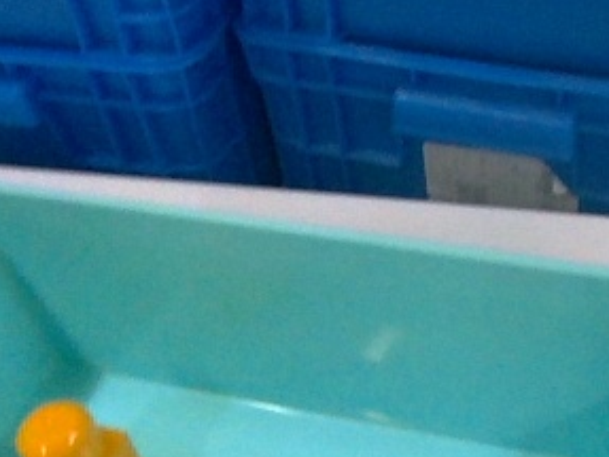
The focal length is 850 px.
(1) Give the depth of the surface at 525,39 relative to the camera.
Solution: 17.7 inches
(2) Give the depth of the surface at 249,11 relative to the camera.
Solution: 20.2 inches
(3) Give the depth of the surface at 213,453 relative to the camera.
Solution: 14.1 inches
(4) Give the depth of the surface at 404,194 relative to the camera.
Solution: 21.9 inches
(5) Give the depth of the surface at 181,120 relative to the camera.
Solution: 21.2 inches
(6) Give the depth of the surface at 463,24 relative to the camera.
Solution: 18.1 inches
